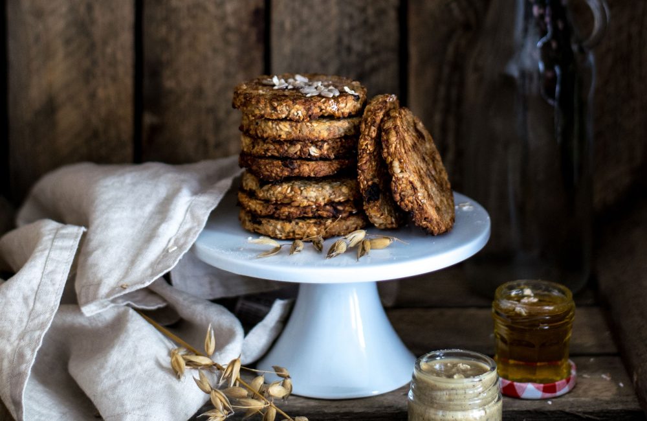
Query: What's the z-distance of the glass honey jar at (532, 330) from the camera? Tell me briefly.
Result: 76.6 cm or so.
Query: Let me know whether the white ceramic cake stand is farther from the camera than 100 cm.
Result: No
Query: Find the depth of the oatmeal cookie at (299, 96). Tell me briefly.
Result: About 75.1 cm.
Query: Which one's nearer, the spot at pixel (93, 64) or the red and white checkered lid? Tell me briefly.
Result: Going with the red and white checkered lid.
